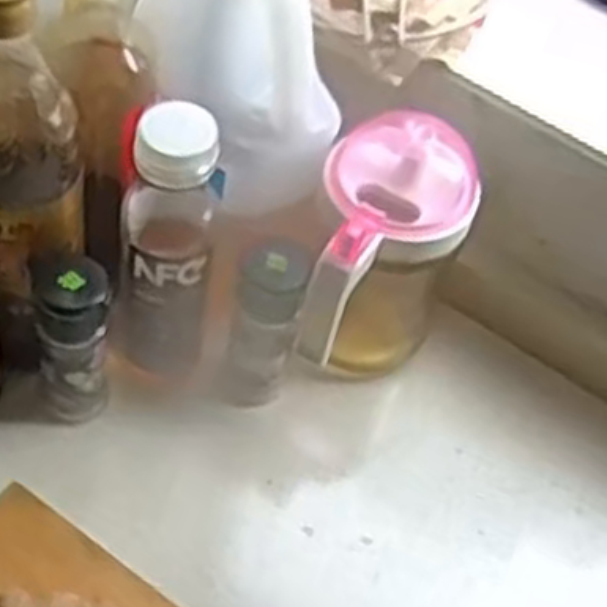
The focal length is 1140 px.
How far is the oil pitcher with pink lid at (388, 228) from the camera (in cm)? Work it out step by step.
Endpoints: (411, 110), (369, 377)
Actual size ≈ 15.2 cm
Size in pixels = √((411 - 369)² + (377 - 110)²) = 270 px
Depth = focal length × actual size / size in pixels = 1140 × 15.2 / 270 = 64.2 cm
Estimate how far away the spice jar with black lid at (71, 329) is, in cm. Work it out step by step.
Endpoints: (72, 254), (71, 423)
Actual size ≈ 9.3 cm
Size in pixels = √((72 - 71)² + (423 - 254)²) = 169 px
Depth = focal length × actual size / size in pixels = 1140 × 9.3 / 169 = 62.7 cm
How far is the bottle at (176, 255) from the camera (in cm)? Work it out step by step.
Endpoints: (184, 102), (148, 372)
Actual size ≈ 14.5 cm
Size in pixels = √((184 - 148)² + (372 - 102)²) = 272 px
Depth = focal length × actual size / size in pixels = 1140 × 14.5 / 272 = 60.8 cm
